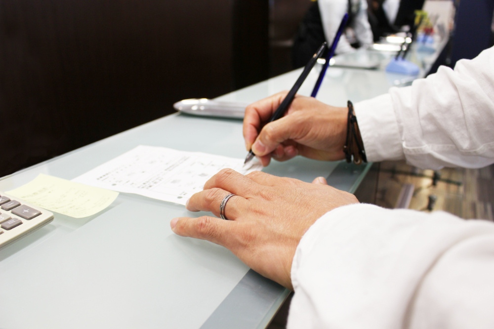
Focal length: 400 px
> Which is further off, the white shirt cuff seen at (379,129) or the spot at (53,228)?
the white shirt cuff seen at (379,129)
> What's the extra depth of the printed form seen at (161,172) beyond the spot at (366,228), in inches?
approximately 5.9 inches
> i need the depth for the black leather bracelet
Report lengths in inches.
approximately 17.0 inches
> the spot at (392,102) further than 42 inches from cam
no
